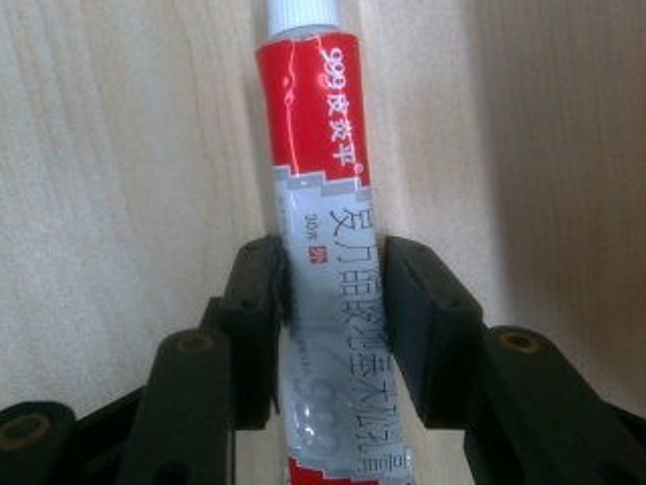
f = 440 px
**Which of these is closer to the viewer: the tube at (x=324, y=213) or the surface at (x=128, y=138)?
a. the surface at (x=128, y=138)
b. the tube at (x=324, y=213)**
b

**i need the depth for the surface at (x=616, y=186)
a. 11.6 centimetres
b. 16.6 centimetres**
a

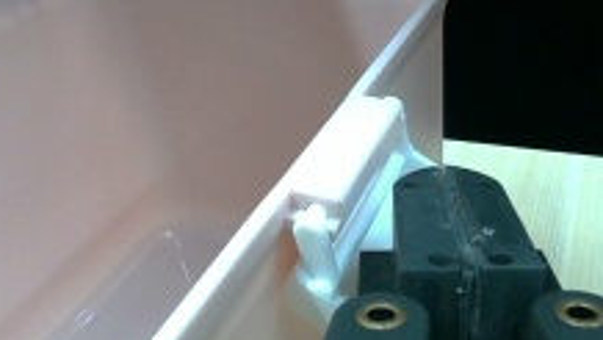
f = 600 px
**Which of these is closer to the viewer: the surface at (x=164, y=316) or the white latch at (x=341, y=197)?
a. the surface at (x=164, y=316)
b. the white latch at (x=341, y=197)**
b

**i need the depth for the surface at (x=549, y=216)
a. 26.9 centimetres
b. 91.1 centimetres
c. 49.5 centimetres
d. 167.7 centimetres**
a

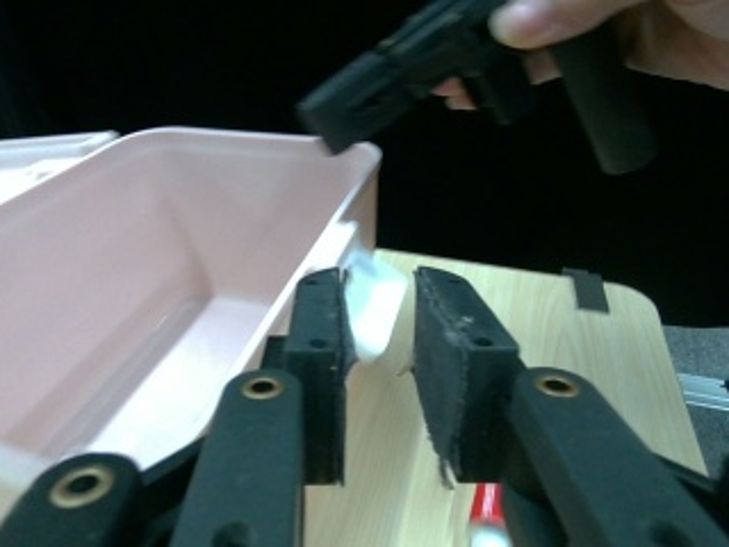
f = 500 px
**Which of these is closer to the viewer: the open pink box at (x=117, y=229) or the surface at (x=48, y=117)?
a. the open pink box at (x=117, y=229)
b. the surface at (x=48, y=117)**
a

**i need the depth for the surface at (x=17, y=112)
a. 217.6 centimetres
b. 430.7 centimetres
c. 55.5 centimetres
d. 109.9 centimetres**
d

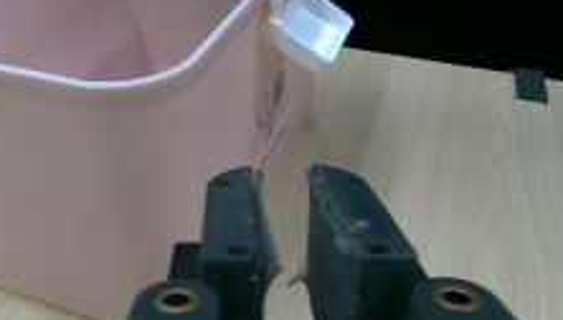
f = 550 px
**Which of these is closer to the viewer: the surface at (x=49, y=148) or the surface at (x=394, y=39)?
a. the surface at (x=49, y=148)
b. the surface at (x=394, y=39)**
a

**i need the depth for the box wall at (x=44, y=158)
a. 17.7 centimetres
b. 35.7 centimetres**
a

